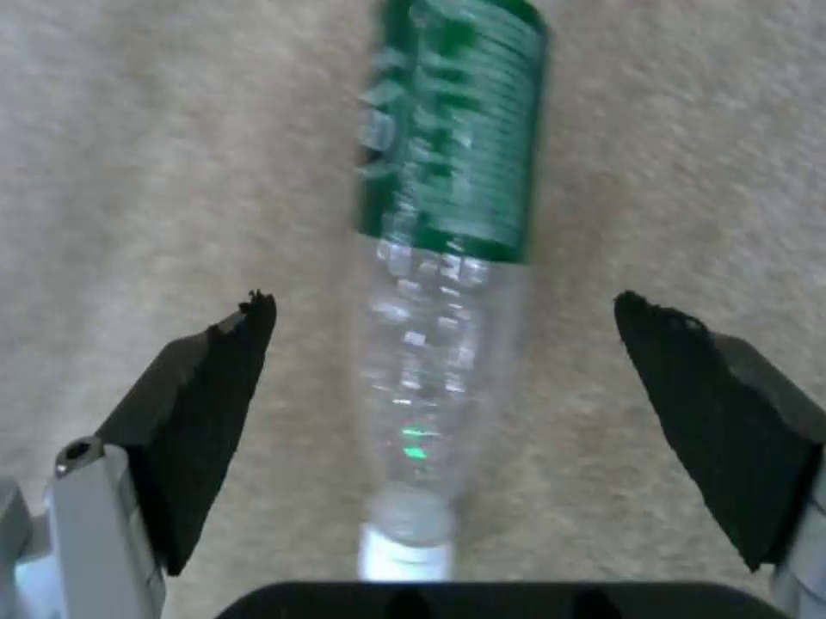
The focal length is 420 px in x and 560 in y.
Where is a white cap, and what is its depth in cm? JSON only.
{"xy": [385, 560], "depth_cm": 14.9}
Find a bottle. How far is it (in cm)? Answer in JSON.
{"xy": [434, 239], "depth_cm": 12.4}
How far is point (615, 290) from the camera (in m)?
0.166
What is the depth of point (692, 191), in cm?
16.2
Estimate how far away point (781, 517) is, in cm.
7.3
